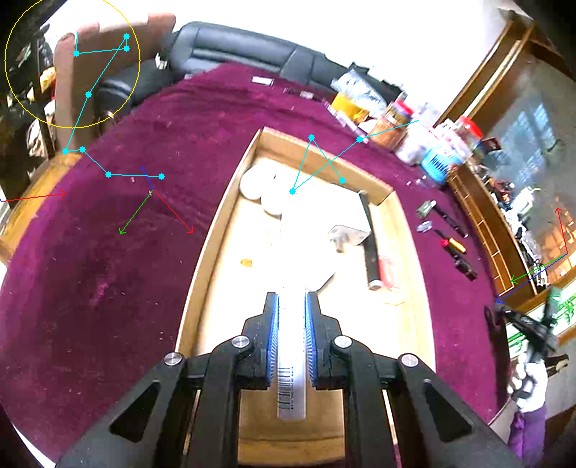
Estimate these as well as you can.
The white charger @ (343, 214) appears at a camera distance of 222 millimetres.
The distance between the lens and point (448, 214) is 467 millimetres.
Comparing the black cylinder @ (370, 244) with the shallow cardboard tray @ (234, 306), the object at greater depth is the black cylinder.
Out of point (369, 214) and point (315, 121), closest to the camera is point (369, 214).
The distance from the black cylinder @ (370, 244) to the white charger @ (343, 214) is 50 millimetres.
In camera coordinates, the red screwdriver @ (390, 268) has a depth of 234 millimetres.
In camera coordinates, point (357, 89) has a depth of 1108 millimetres.
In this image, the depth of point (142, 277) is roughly 136 millimetres.
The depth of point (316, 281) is 165 millimetres.
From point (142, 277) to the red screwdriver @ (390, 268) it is 245 millimetres.
